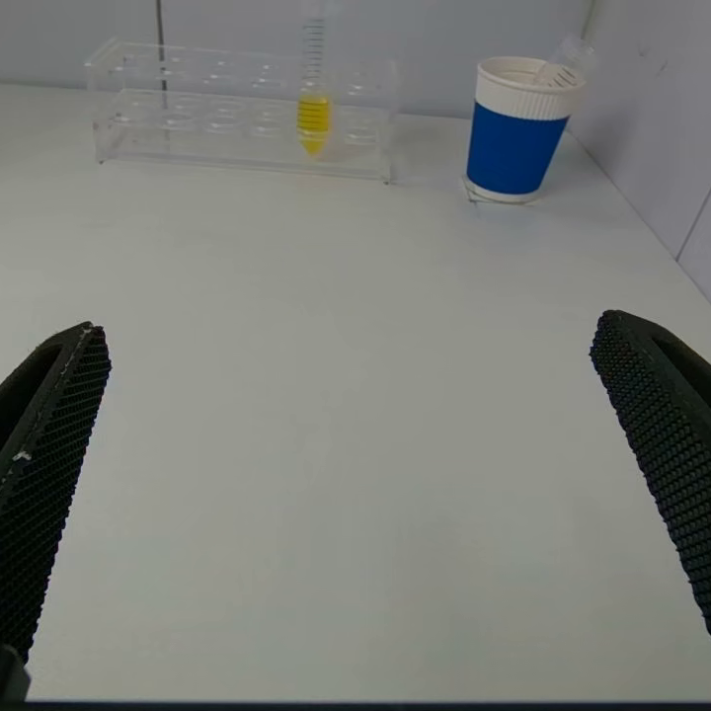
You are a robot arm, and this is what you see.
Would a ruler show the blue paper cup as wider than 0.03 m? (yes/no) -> yes
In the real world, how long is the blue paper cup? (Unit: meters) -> 0.110 m
